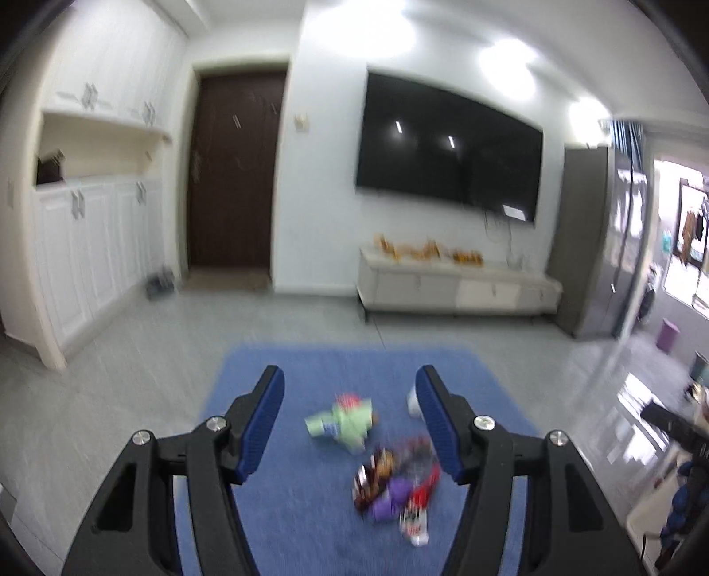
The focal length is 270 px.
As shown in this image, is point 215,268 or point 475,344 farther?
point 215,268

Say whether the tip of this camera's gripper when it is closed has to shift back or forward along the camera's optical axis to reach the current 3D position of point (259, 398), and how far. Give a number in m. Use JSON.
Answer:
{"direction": "back", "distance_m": 0.039}

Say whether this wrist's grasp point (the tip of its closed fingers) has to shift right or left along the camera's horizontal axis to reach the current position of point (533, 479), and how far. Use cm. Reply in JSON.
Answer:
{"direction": "right", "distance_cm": 5.4}

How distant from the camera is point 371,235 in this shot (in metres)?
1.839

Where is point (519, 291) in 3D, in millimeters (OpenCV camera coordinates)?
(1321, -55, 1844)

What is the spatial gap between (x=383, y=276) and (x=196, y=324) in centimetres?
120.3

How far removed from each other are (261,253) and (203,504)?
2520mm

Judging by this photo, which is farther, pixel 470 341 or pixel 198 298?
pixel 198 298

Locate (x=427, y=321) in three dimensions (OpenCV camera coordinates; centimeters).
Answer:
(54.5, 15.7, 187.0)

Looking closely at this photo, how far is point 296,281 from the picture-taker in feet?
6.341

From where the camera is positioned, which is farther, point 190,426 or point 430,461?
point 190,426

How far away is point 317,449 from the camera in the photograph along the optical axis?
0.350m

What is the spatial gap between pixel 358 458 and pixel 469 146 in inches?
78.26

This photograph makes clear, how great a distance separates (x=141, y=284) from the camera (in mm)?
1720

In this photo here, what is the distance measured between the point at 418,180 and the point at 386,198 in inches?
10.07

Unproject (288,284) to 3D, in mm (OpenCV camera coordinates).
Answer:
(-451, -103, 1940)

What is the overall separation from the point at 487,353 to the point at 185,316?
1.954 metres

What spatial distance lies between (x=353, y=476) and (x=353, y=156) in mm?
1753

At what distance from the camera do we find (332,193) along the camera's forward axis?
1.704m

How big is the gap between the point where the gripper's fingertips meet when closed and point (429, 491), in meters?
0.282

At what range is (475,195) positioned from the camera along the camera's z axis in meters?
1.737

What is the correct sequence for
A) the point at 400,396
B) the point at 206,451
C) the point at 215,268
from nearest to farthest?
the point at 206,451
the point at 400,396
the point at 215,268

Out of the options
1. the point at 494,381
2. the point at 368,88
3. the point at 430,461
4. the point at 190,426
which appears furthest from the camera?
the point at 368,88

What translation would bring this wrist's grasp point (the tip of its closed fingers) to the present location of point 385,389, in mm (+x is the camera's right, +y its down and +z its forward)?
(65, 137, 361)

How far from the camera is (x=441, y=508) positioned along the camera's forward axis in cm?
26.3

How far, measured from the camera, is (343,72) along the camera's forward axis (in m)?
1.366

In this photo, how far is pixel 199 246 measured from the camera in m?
2.292
